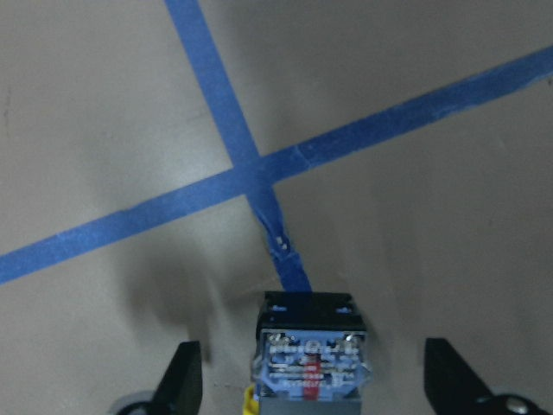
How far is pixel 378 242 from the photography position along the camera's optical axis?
0.152 meters

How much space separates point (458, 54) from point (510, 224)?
0.216 ft

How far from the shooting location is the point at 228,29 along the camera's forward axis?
0.450ft

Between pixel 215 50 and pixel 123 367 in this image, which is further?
pixel 123 367

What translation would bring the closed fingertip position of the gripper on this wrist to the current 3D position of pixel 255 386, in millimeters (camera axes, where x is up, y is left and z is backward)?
(-5, 21, 18)

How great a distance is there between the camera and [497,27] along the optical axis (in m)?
0.137

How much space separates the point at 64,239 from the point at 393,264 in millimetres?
126

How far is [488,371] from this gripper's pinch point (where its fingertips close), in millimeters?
74

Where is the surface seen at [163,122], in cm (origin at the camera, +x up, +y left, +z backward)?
(3.0, 4.2, -14.4)

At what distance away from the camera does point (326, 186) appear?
5.81 inches

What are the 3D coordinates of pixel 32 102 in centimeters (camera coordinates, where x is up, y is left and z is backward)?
(3.7, 8.8, -14.2)

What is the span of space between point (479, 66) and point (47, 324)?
0.624ft

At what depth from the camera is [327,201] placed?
14.9 centimetres

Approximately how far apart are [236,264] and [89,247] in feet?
0.185

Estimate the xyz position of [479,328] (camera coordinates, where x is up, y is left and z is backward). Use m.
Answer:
(-0.049, -0.080, -0.159)

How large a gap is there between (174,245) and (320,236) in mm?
56

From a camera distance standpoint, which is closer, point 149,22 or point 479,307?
point 149,22

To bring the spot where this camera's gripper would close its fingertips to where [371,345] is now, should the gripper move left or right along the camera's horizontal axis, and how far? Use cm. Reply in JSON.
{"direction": "right", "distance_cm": 2.4}

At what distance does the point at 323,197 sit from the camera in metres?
0.149

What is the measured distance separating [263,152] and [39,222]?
0.291ft

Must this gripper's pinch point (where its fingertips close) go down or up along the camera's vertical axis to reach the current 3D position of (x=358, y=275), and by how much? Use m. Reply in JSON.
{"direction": "up", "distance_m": 0.032}

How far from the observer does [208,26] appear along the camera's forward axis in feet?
0.450

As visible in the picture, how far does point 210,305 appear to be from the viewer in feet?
0.516

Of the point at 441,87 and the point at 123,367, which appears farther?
the point at 123,367

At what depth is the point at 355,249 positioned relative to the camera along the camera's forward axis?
15.3cm
